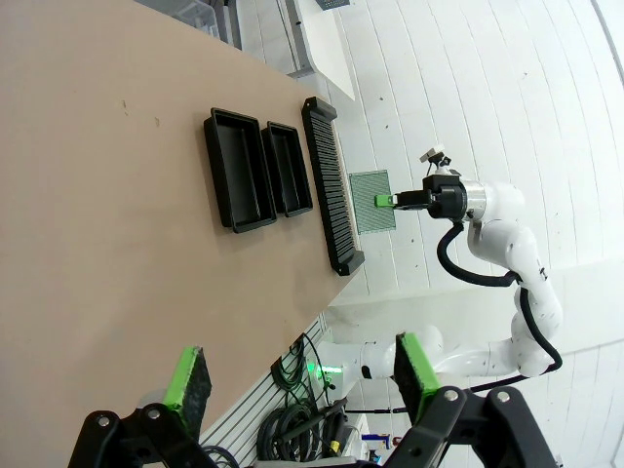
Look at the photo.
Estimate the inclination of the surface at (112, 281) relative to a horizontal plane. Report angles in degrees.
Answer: 0
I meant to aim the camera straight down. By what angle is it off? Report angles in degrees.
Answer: 68
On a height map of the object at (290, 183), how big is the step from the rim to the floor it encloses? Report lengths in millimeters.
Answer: 23
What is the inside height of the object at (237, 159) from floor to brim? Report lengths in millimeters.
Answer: 28
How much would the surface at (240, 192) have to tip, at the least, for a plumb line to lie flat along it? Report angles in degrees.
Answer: 89
